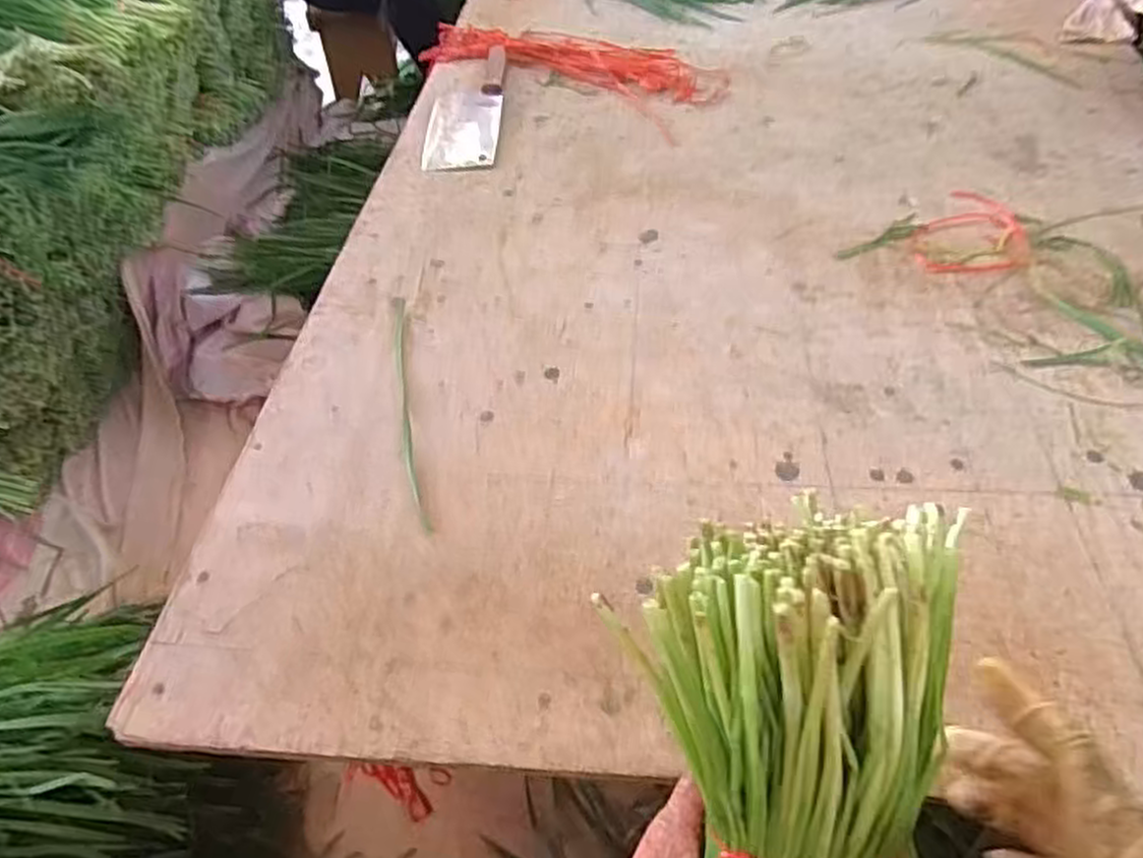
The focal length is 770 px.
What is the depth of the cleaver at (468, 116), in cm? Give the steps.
Endpoints: (492, 47), (471, 170)
True size ≈ 15.8 cm
Size in the image = √((492 - 471)² + (170 - 47)²) = 125 px
Depth = focal length × true size / size in the image = 770 × 15.8 / 125 = 97.3 cm
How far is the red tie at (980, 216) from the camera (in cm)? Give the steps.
Endpoints: (912, 235), (1028, 235)
True size ≈ 11.3 cm
Size in the image = 1028 - 912 = 116 px
Depth = focal length × true size / size in the image = 770 × 11.3 / 116 = 75.0 cm
